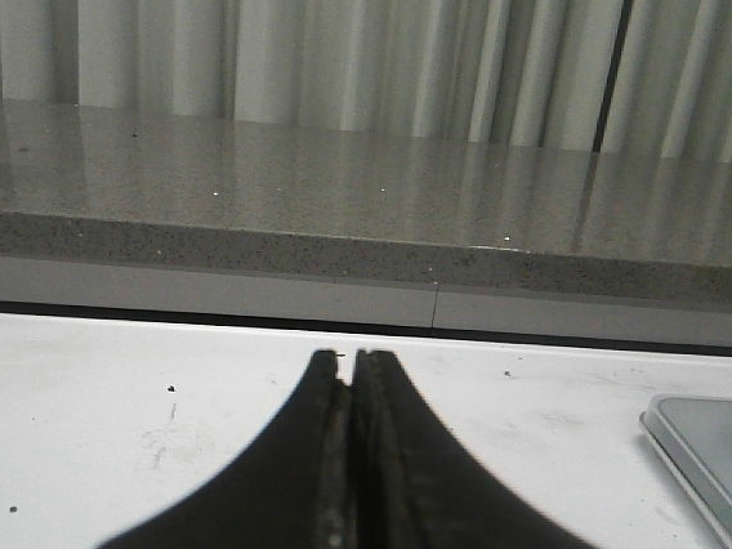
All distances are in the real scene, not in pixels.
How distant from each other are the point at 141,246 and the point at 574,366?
40.5cm

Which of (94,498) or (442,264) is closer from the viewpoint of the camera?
(94,498)

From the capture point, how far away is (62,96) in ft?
3.71

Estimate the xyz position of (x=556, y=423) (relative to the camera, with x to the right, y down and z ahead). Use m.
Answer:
(0.146, 0.114, 0.493)

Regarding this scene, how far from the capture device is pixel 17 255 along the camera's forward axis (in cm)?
56.4

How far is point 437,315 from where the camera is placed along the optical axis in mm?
613

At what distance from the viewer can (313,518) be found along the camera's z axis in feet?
0.21

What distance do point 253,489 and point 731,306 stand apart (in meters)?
0.64

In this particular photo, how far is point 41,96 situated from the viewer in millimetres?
1106

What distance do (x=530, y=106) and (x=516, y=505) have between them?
117.2 centimetres

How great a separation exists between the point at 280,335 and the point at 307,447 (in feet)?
1.67

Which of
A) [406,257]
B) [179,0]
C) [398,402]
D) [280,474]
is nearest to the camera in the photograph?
[280,474]

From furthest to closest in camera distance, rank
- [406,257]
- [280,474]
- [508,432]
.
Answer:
[406,257] > [508,432] > [280,474]

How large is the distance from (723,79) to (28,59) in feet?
4.09

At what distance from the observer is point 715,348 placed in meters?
0.64

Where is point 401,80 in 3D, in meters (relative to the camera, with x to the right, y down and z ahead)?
(0.065, -0.358, 1.156)

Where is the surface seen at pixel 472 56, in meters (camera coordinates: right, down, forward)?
(0.193, -0.396, 1.136)

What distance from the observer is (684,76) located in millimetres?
1145

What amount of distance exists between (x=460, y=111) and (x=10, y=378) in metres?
0.91

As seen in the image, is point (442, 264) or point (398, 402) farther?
point (442, 264)

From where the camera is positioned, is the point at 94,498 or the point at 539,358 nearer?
the point at 94,498

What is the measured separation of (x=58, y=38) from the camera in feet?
3.58

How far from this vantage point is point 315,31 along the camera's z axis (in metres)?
1.13
